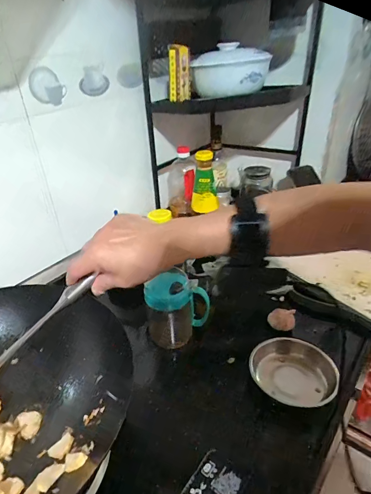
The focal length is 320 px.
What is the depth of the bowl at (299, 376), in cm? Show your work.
Opposite edges: (250, 372), (339, 372)
Real size ≈ 14.2 cm
Apparent size = 339 − 250 = 89 px
Distance from the camera = focal length × real size / apparent size = 320 × 14.2 / 89 = 51.1 cm
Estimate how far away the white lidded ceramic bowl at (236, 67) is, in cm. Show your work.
Opposite edges: (190, 67), (272, 58)
Real size ≈ 18.6 cm
Apparent size = √((272 − 190)² + (67 − 58)²) = 82 px
Distance from the camera = focal length × real size / apparent size = 320 × 18.6 / 82 = 72.6 cm
